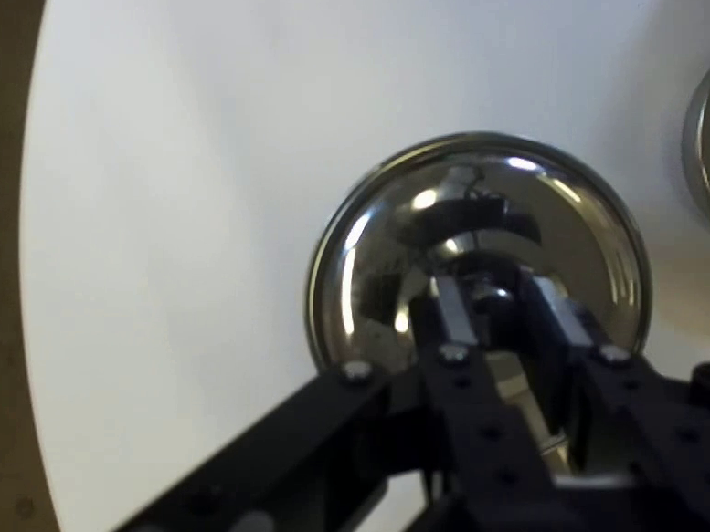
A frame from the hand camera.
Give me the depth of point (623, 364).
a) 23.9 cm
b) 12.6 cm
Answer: b) 12.6 cm
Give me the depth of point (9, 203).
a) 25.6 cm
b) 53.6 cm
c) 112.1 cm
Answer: c) 112.1 cm
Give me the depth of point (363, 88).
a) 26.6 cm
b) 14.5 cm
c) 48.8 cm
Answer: a) 26.6 cm
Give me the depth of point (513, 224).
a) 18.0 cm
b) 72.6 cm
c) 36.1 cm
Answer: a) 18.0 cm
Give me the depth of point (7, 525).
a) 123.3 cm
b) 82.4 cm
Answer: a) 123.3 cm
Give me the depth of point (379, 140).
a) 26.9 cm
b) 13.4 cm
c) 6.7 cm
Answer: a) 26.9 cm
